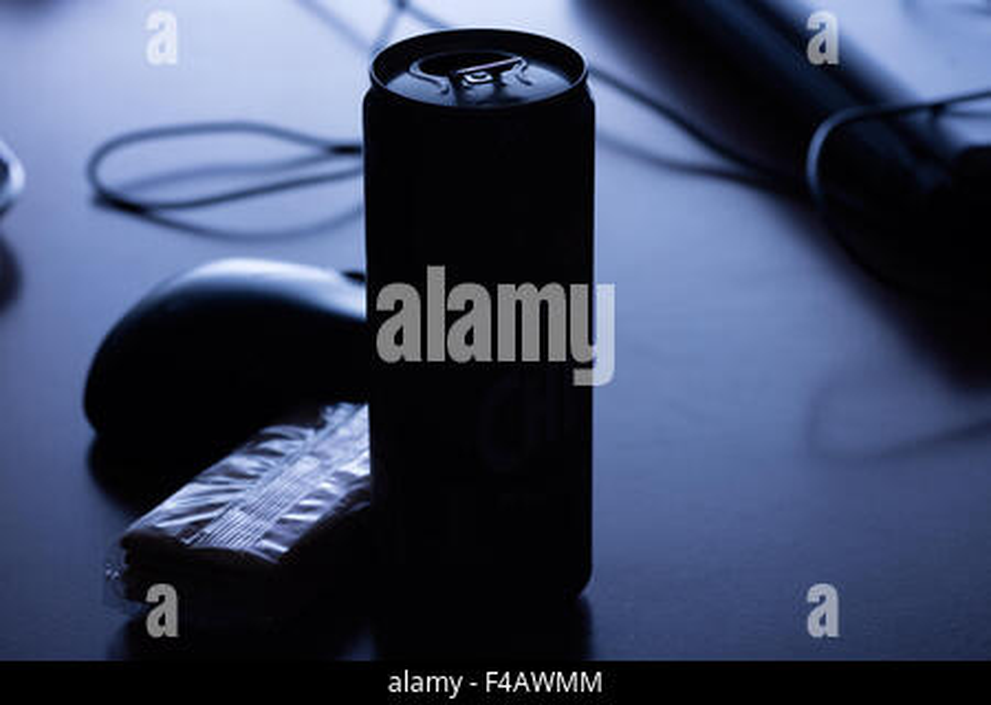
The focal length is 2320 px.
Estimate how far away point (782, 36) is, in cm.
83.0
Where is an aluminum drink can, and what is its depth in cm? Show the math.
Position in the image: (478, 232)
Edges: (478, 29), (487, 593)
Apparent size = sqrt((487 - 478)^2 + (593 - 29)^2) = 564 px
Physical size: about 13.0 cm
Distance from the camera = focal length * physical size / apparent size = 2320 * 13.0 / 564 = 53.5 cm
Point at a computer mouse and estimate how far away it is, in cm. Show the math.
Position in the image: (227, 355)
Edges: (84, 404), (364, 309)
Apparent size = sqrt((364 - 84)^2 + (404 - 309)^2) = 296 px
Physical size: about 8.1 cm
Distance from the camera = focal length * physical size / apparent size = 2320 * 8.1 / 296 = 63.5 cm
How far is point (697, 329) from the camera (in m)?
0.703
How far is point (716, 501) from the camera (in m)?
0.619
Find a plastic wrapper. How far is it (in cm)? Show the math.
Position in the image: (258, 525)
Edges: (122, 604), (366, 459)
Apparent size = sqrt((366 - 122)^2 + (604 - 459)^2) = 284 px
Physical size: about 7.0 cm
Distance from the camera = focal length * physical size / apparent size = 2320 * 7.0 / 284 = 57.2 cm
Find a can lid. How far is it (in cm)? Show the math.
Position in the image: (478, 69)
Edges: (373, 69), (584, 69)
Apparent size = 584 - 373 = 211 px
Physical size: about 4.8 cm
Distance from the camera = focal length * physical size / apparent size = 2320 * 4.8 / 211 = 52.8 cm
